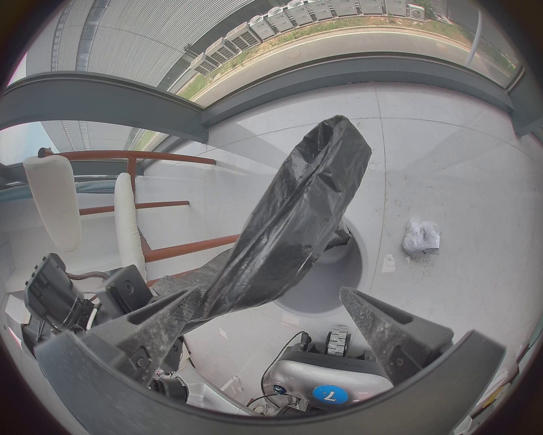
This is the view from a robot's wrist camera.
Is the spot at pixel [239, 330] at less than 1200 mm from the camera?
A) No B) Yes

B

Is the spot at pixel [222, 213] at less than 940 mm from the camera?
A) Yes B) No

A

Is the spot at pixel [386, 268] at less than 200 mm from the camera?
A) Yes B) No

B

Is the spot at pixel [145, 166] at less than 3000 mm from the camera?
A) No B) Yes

B

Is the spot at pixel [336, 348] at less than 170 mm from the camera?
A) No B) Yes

A

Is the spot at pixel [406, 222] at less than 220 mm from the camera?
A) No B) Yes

A

